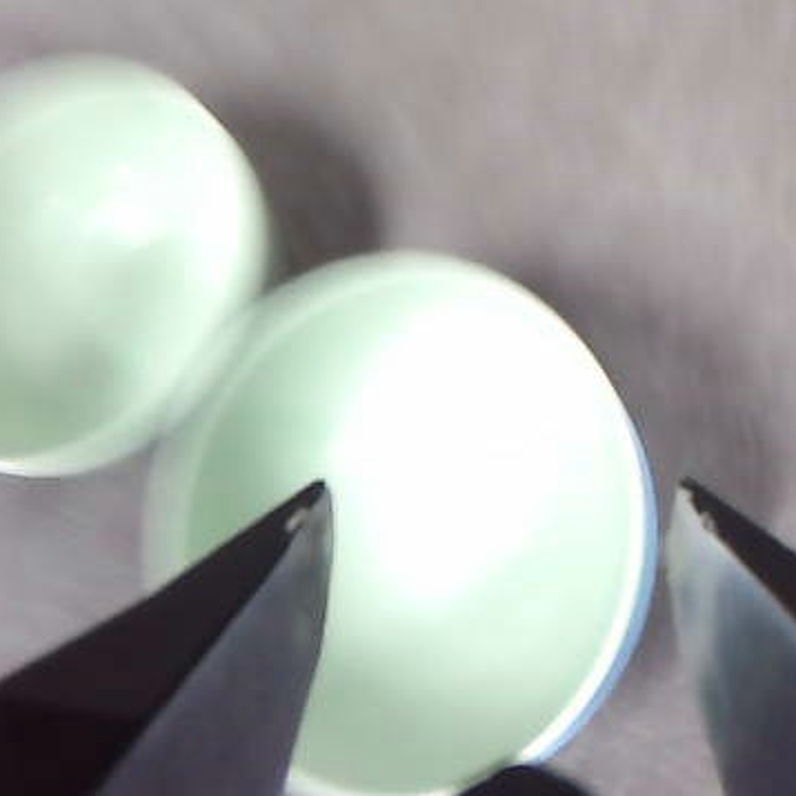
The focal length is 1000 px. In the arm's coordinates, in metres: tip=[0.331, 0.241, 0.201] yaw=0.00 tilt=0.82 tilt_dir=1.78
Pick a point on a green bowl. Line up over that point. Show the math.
Green bowl: pixel (410, 381)
Going straight down, the gripper lands at: (613, 630)
Offset right in the picture ≈ -0.063 m
Offset up in the picture ≈ 0.079 m
Picture right, in the arm's axes = (cos(yaw), sin(yaw)) = (cos(0.00), sin(0.00)) = (1.000, 0.000)
Picture up, in the arm's axes = (-sin(yaw), cos(yaw)) = (0.000, 1.000)
Move = offset right * picture right + offset up * picture up = -0.063 * (1.000, 0.000) + 0.079 * (0.000, 1.000) = (-0.063, 0.079) m
Target = tip + move = (0.331, 0.241) + (-0.063, 0.079) = (0.268, 0.320) m
Length of the move = sqrt((-0.063)^2 + 0.079^2) = 0.101 m
Lined up to begin with (within 0.02 m)? 0.101 >= 0.02, so no
